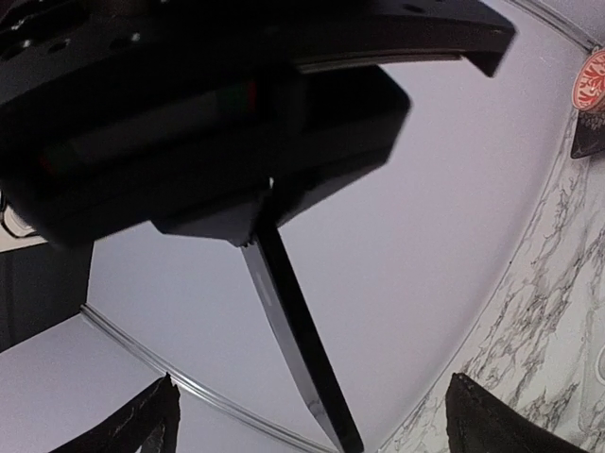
1. Which one is more in the foreground, pixel x=210, y=356 or pixel x=518, y=166?
Pixel x=518, y=166.
2. distance from camera to pixel x=555, y=273 (cm)?
Approximately 38.5 cm.
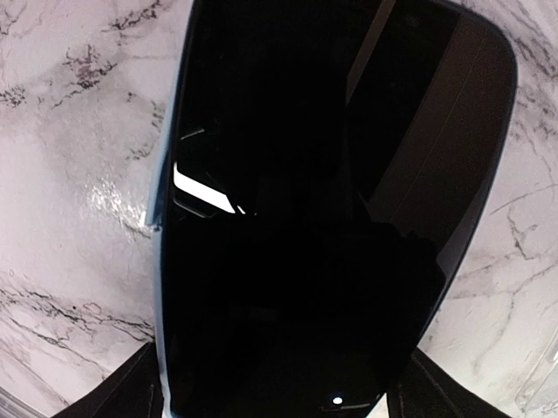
3. distance from camera to pixel x=427, y=313 (cm)?
Approximately 8.9 cm.
